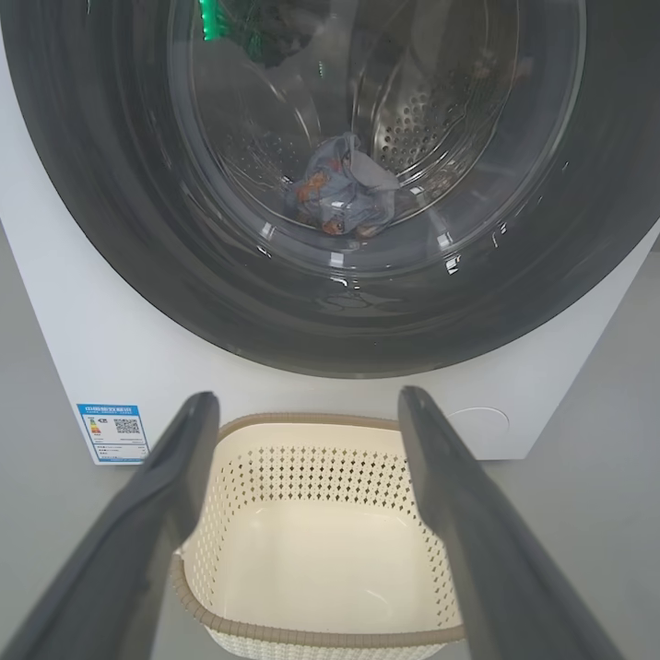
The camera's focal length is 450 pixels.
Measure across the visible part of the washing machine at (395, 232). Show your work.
Physical size ≈ 50.8 cm
Edges: (5, 232), (657, 232)
Apparent size = 657 - 5 = 652 px
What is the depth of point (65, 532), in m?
0.495
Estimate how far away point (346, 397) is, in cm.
49.5
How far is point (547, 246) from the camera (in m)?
0.355
